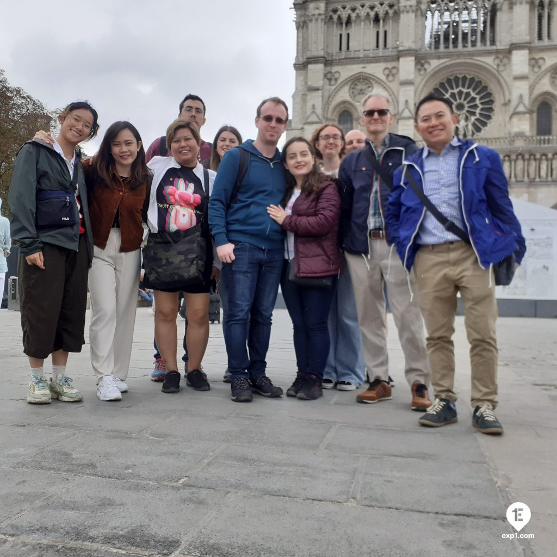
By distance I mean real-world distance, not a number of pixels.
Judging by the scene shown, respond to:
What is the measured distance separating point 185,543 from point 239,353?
7.74 ft

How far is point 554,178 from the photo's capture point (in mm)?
35125

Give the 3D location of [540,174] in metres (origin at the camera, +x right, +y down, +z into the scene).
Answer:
(15.29, -6.05, 35.28)

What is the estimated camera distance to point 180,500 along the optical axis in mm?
2219

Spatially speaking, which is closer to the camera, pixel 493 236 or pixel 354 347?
pixel 493 236

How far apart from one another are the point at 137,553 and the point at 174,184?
9.77 feet

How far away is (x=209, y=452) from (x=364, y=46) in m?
37.8

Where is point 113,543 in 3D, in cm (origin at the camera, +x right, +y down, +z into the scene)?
(-51, 82, 187)

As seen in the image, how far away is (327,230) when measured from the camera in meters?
4.22

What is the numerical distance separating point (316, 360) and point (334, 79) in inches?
1387

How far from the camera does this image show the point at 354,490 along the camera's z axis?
7.72ft

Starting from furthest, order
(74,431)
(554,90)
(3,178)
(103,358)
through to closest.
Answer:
(554,90) > (3,178) > (103,358) > (74,431)

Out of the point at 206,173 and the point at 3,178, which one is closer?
the point at 206,173

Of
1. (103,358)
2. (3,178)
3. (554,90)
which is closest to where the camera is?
(103,358)

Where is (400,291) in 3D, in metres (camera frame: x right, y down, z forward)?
(0.85, 0.09, 4.24)

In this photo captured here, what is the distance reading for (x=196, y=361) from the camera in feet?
14.9

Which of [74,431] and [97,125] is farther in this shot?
[97,125]

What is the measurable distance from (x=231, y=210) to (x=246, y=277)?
49 centimetres

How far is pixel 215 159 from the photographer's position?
5277 millimetres

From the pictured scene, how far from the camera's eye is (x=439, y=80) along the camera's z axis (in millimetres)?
36406

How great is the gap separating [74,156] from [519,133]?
34.8m

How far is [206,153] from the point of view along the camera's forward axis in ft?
18.4

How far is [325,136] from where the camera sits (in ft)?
16.4
